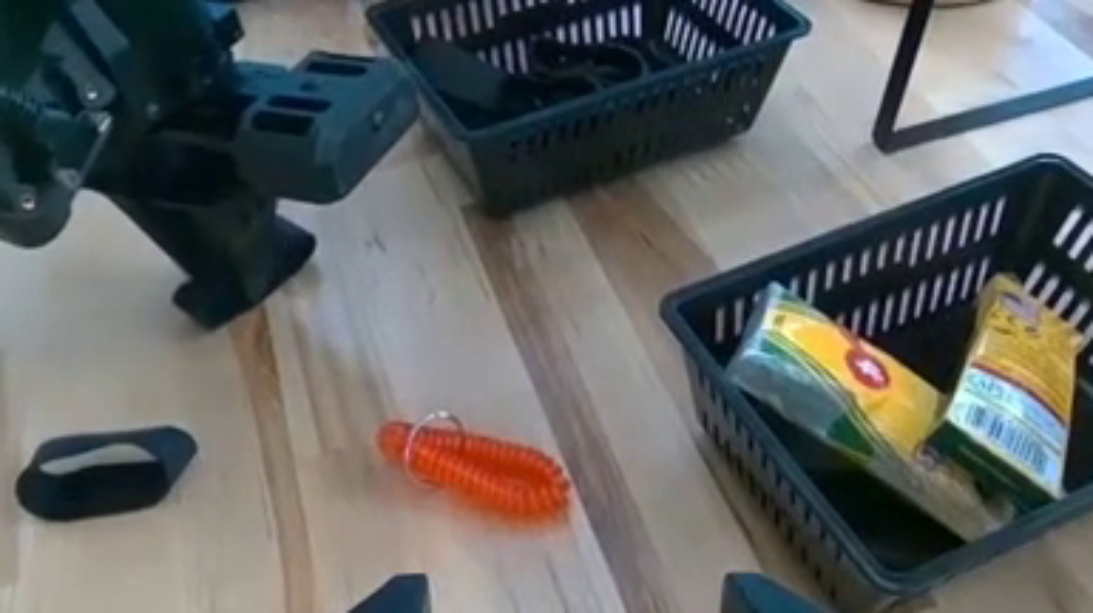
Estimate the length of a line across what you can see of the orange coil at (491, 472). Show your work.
True size: about 6.7 cm
Edge pixels: (378, 435), (566, 498)
Apparent size = sqrt((566 - 378)^2 + (498 - 435)^2) = 198 px
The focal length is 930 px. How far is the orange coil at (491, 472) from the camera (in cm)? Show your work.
Distance from the camera = focal length * true size / apparent size = 930 * 6.7 / 198 = 31.5 cm
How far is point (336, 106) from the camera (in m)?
0.28
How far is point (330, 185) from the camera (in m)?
0.27
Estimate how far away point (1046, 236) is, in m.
0.31
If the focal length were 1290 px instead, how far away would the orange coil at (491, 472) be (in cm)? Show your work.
Distance from the camera = focal length * true size / apparent size = 1290 * 6.7 / 198 = 43.7 cm
